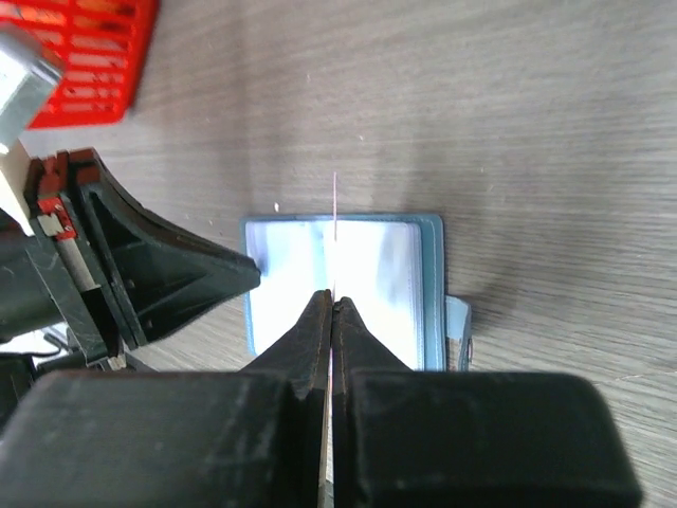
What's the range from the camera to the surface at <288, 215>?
Around 270 millimetres.

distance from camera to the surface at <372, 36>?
Its depth is about 210 millimetres.

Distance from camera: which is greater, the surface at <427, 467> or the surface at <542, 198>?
The more distant is the surface at <542, 198>.

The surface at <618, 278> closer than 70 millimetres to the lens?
Nope

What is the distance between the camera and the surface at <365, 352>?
About 91 millimetres.

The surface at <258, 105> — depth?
I'd estimate 272 millimetres.

